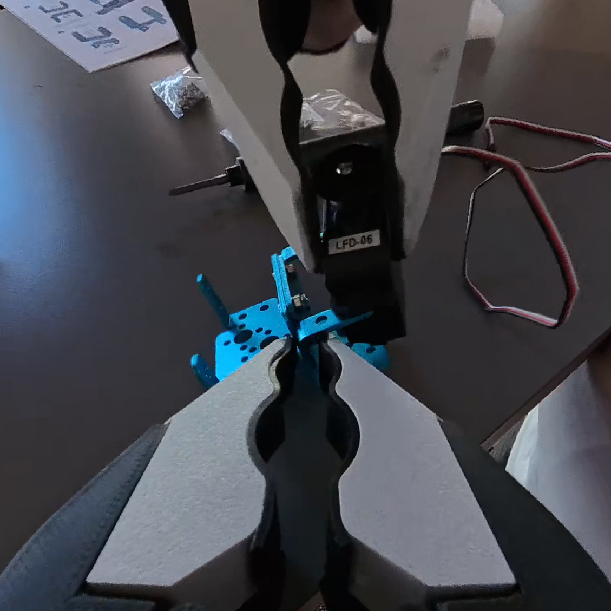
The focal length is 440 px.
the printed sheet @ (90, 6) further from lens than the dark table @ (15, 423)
yep
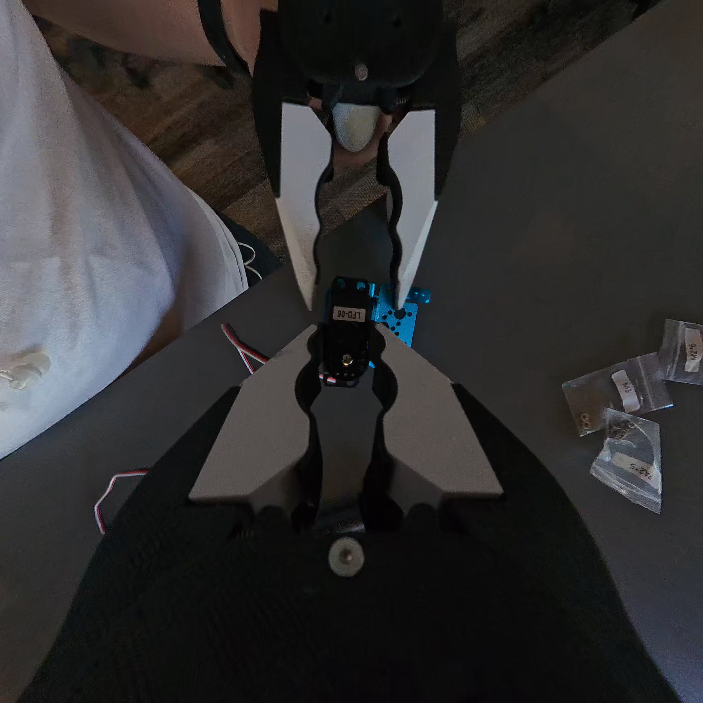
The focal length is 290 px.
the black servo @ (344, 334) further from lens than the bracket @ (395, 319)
nope
